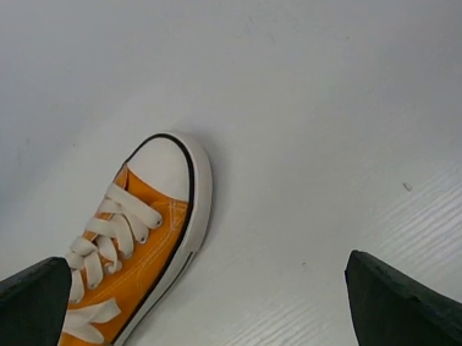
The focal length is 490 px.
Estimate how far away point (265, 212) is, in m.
0.372
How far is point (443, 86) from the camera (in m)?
0.338
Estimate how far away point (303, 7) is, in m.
0.394
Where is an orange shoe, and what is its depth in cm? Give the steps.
Pixel: (143, 235)
Opposite edges: (73, 243), (159, 299)
Apparent size = sqrt((159 - 73)**2 + (299 - 243)**2) = 103 px
Physical size ~ 7.8 cm
Depth = focal length * physical size / apparent size = 490 * 7.8 / 103 = 37.1 cm
